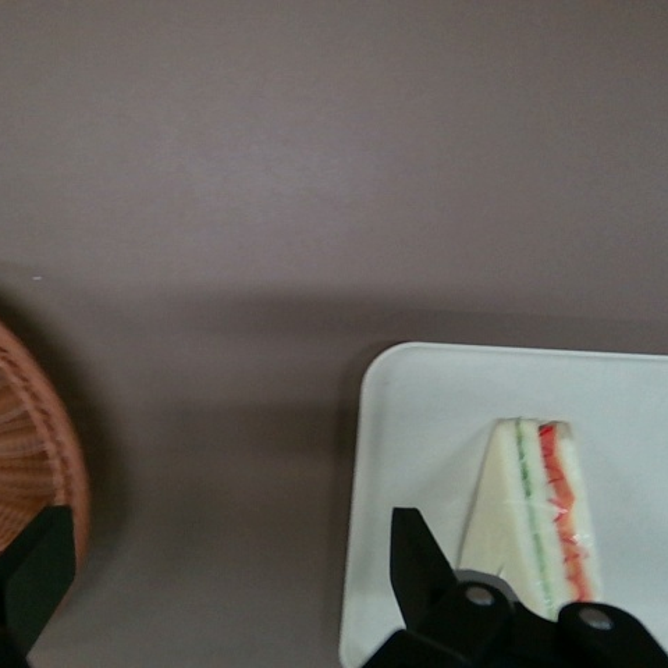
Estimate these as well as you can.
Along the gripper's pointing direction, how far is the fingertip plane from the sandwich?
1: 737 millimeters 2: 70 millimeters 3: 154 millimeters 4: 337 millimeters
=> 3
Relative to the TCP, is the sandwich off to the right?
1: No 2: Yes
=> 2
